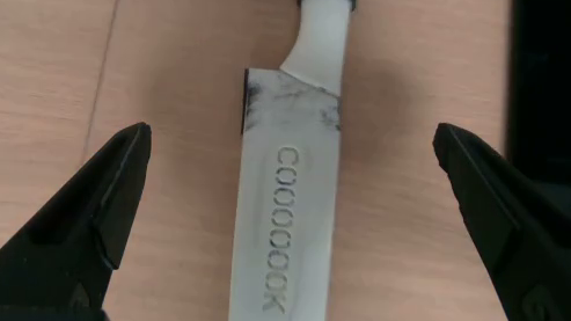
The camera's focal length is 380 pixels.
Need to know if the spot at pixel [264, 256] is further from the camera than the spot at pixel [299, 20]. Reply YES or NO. NO.
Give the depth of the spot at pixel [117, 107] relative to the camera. 182 mm or so.
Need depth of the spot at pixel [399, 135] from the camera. Depth: 189 mm.
